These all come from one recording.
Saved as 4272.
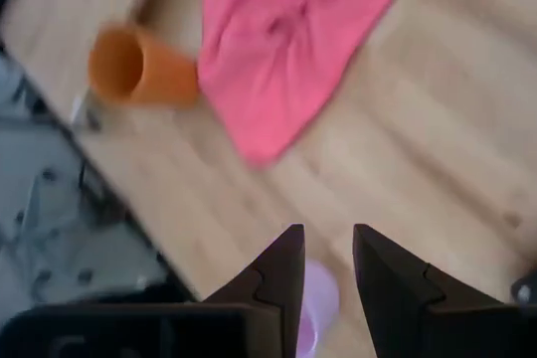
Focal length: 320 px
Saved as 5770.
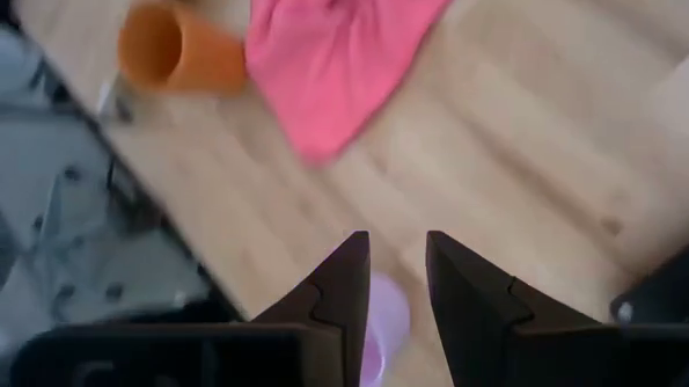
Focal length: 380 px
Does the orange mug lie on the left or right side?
Left
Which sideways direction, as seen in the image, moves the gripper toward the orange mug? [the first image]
Left
